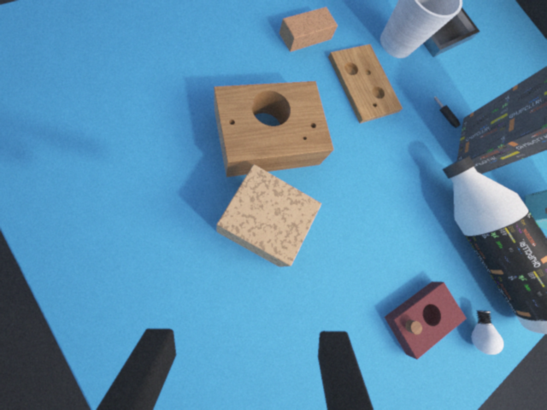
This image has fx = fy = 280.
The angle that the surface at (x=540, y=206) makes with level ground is 90°.
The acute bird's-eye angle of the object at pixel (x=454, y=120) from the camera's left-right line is 54°.
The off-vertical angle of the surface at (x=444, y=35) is 90°.
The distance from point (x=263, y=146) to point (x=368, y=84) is 19.0 cm.
